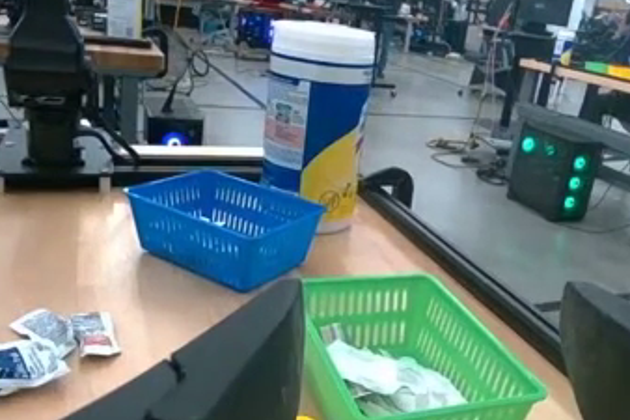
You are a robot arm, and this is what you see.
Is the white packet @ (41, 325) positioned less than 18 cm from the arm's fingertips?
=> no
